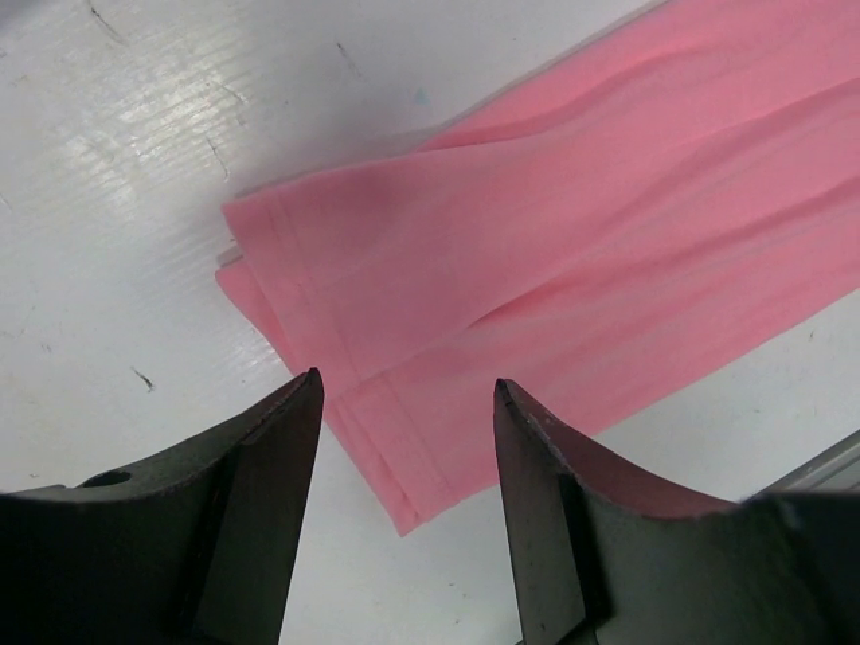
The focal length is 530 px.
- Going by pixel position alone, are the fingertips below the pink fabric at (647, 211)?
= yes
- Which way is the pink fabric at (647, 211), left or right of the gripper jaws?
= right
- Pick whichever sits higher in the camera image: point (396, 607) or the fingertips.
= the fingertips
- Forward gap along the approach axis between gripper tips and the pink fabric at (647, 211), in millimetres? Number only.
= 134
